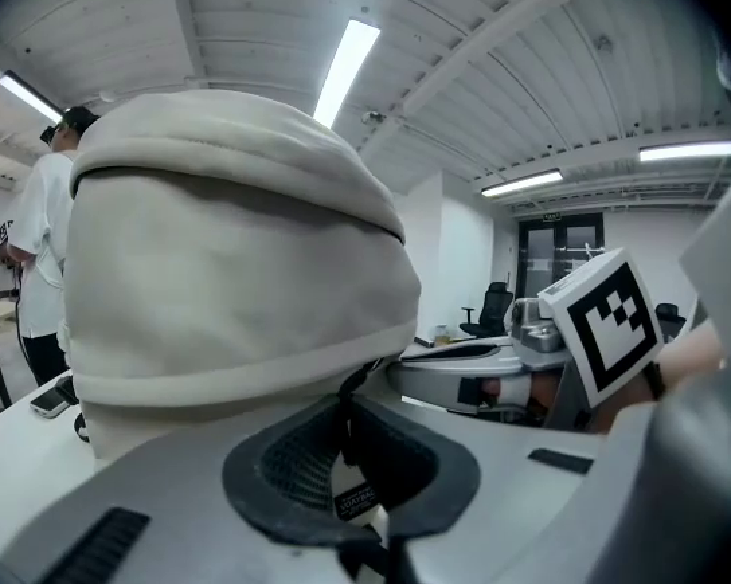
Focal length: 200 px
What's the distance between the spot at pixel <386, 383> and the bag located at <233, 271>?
Around 0.140 m
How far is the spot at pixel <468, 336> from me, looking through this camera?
Around 3.401 m
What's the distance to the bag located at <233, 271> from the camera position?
Around 0.098 m
